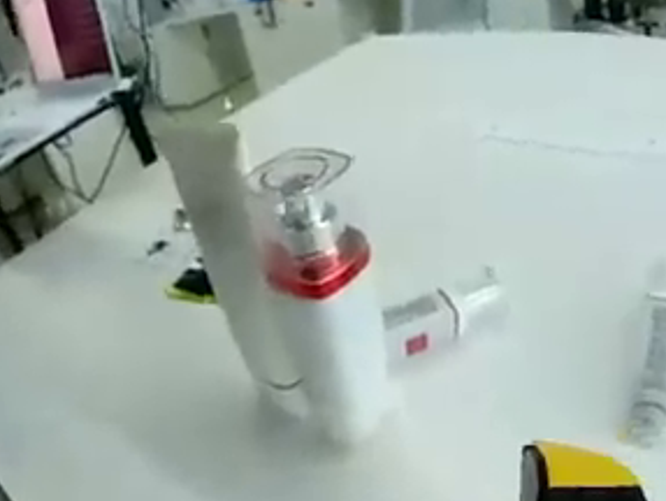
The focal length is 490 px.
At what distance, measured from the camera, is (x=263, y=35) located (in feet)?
9.476

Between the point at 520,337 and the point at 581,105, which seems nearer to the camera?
the point at 520,337

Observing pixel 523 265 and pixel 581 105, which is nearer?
pixel 523 265

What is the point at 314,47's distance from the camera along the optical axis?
2.721m

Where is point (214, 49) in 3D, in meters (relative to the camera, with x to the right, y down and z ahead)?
(-0.932, -1.658, 3.717)

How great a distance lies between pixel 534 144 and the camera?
52.8cm

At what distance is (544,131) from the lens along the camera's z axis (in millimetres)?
552

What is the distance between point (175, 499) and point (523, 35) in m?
1.066

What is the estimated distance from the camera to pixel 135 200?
2.030 feet

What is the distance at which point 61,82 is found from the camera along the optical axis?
760 mm

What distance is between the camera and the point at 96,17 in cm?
60.9

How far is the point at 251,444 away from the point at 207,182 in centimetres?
16.4

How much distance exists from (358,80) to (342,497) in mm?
779

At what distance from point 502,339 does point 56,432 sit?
0.319m

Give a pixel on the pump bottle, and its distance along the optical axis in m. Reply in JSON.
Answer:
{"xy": [321, 318], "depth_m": 0.203}

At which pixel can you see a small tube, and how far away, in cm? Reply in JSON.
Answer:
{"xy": [442, 318], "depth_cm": 30.7}

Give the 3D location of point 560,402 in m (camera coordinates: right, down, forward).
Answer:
(0.139, 0.090, 0.261)

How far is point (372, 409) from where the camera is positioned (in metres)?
0.249

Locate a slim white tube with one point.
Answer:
(650, 351)

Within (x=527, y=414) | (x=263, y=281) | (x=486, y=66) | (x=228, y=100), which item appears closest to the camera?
(x=263, y=281)
